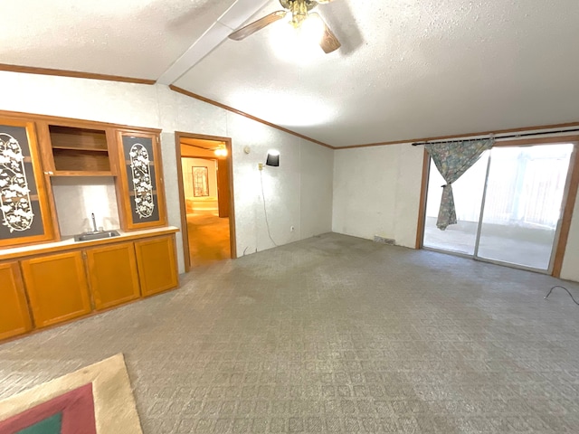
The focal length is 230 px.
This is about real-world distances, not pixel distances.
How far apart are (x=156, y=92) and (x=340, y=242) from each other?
4.05 meters

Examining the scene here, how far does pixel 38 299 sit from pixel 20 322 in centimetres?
21

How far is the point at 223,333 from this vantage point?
2.08 metres

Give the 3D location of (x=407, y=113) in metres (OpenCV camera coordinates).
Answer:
(1.64, -1.44, 3.19)

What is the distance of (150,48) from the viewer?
2051mm

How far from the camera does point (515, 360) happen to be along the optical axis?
5.80 feet

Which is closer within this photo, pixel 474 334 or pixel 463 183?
pixel 474 334

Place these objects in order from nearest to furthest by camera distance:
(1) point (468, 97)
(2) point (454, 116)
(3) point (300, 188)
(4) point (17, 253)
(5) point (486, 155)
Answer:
(4) point (17, 253) < (1) point (468, 97) < (2) point (454, 116) < (5) point (486, 155) < (3) point (300, 188)

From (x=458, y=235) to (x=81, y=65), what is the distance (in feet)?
22.8

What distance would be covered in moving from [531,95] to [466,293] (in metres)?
2.27

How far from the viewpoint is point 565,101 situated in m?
2.46

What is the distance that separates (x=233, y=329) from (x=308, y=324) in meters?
0.71

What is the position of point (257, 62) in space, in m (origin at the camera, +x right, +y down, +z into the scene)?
(-0.32, -1.53, 2.27)

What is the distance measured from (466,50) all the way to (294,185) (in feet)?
10.7

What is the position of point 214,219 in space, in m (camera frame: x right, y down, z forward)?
(-2.49, 0.08, 7.65)

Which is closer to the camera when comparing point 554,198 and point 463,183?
point 554,198

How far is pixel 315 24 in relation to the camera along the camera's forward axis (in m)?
1.41

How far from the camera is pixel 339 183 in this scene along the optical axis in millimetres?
5617

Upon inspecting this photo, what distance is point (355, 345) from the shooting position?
75.7 inches

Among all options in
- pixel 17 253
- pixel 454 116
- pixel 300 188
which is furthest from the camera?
pixel 300 188

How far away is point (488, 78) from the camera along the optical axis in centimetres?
218

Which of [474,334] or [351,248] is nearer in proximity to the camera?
[474,334]

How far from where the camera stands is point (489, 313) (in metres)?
2.38
